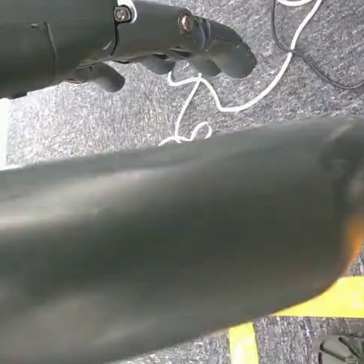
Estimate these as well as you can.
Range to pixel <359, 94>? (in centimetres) 54.0 cm
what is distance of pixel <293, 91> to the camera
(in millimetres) 608 mm
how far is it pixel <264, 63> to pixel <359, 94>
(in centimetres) 20.1 cm
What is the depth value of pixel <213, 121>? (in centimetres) 71.5 cm
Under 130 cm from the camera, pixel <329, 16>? yes
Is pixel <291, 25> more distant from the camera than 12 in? yes
